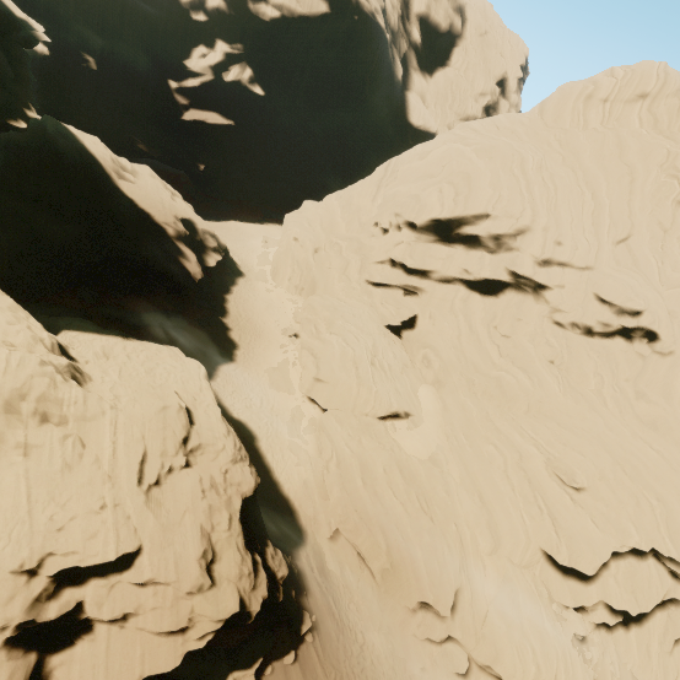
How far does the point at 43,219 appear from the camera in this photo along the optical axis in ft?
89.2

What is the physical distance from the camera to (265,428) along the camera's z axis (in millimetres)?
28647

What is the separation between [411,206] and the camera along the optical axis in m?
35.2

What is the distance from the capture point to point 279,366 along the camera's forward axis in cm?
3307

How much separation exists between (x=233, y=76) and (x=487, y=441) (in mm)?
57484

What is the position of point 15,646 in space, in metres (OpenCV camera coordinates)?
(-9.50, 8.95, 11.36)

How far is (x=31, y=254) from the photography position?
26.9 metres

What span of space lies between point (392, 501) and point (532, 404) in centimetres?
1399

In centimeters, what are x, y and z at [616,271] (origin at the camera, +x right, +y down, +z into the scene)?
(2264, -558, 3240)

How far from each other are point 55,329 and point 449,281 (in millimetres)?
30121

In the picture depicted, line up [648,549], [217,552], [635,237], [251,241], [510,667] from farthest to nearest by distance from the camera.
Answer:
[251,241]
[635,237]
[648,549]
[510,667]
[217,552]

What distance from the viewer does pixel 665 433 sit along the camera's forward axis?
29550 mm

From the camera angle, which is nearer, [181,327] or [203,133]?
[181,327]

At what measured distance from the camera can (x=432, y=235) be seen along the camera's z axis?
35268 mm

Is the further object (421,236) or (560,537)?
(421,236)

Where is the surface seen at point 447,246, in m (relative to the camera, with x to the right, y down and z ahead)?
(9.59, -8.41, 35.28)

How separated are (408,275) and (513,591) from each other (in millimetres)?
25610

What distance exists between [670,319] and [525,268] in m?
11.3

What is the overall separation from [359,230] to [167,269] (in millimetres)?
20669

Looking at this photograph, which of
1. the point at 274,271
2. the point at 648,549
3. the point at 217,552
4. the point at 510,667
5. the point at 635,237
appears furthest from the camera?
the point at 274,271

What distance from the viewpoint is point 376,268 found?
129 feet

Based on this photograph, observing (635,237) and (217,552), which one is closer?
(217,552)

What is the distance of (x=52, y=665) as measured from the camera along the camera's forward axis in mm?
12116
